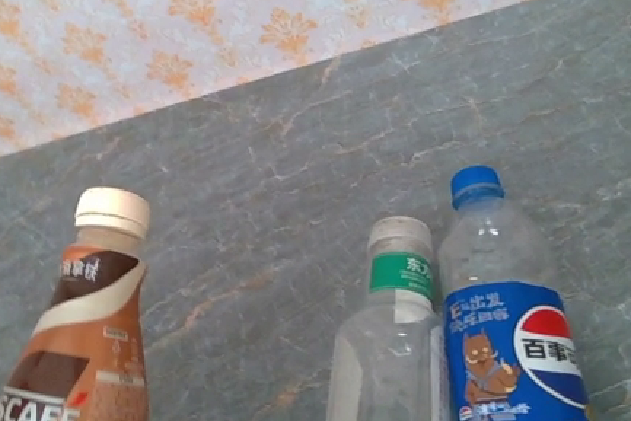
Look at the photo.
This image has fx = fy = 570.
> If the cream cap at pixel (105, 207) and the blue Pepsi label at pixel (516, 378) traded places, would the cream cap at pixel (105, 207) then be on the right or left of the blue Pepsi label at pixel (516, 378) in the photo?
Right
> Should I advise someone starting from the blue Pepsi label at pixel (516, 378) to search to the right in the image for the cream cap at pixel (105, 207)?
No
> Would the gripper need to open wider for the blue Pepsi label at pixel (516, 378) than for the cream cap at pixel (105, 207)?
Yes
